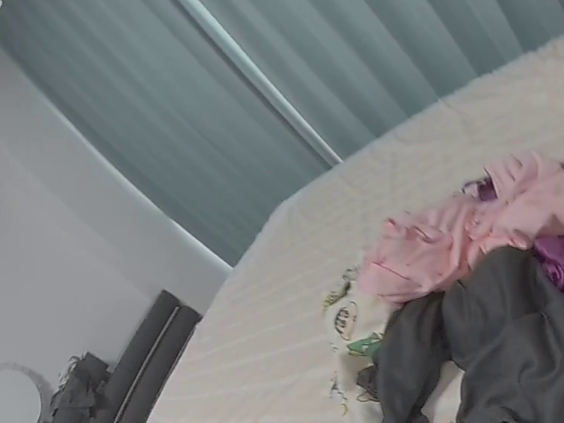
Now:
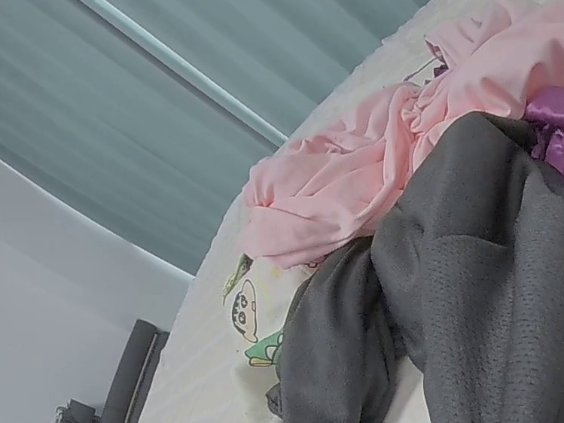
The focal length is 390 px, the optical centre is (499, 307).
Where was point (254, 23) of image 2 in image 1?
[328, 53]
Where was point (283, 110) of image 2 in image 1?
[340, 133]
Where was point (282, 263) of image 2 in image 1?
[385, 299]
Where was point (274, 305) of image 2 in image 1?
[369, 321]
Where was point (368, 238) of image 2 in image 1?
[439, 295]
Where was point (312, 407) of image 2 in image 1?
[397, 382]
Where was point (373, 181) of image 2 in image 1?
[445, 262]
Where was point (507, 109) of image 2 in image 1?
[525, 244]
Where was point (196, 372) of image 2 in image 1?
[250, 351]
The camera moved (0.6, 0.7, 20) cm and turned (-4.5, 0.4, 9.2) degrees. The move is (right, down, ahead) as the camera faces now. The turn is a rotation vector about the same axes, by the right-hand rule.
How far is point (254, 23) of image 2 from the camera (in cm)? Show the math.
Match in image 1: (328, 53)
Lens distortion: too large to triangulate
Estimated depth ~ 111.0 cm
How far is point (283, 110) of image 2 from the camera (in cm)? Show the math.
Match in image 1: (340, 133)
Lens distortion: too large to triangulate
Estimated depth ~ 145.0 cm
